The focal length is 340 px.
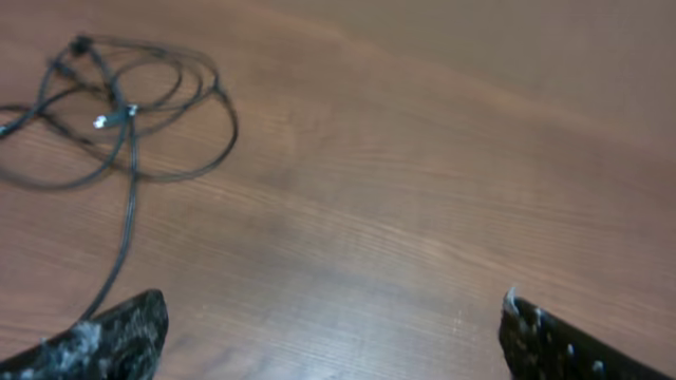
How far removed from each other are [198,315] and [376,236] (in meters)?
0.187

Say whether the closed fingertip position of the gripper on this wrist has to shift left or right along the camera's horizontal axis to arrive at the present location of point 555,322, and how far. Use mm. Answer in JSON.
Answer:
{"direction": "right", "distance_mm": 49}

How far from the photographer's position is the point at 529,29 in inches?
21.48

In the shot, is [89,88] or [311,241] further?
[89,88]

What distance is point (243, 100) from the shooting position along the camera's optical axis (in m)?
0.441

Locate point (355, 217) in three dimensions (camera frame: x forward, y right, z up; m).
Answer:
(0.377, 0.018, -0.030)

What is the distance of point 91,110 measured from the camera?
1.240ft

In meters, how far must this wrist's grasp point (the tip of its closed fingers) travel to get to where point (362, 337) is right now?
0.232

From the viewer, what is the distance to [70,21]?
17.80 inches

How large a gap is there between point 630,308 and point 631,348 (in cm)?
5.1

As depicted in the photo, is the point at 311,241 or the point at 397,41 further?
the point at 397,41

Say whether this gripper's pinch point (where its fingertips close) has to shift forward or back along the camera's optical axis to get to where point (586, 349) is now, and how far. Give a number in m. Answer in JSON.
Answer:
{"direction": "back", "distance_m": 0.030}

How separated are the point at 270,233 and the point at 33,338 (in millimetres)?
193

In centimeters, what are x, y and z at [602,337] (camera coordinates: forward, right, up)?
(36.2, 28.1, -15.6)

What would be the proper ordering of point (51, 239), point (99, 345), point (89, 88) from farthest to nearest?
point (89, 88)
point (51, 239)
point (99, 345)

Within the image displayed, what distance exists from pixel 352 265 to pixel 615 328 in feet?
0.986

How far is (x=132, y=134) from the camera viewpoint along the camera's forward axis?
1.209 feet

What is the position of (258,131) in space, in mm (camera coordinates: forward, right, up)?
(417, -98, 72)

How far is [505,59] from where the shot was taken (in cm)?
59.1

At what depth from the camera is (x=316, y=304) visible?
1.025 ft

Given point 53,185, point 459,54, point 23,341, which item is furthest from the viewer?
point 459,54

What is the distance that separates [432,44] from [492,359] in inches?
19.55

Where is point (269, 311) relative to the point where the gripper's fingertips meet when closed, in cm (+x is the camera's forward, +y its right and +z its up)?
(20.4, -5.9, -7.2)

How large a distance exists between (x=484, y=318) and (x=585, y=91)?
0.500 metres

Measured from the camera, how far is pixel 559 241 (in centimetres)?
42.8

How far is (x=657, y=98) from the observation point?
594 mm

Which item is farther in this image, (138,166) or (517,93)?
(517,93)
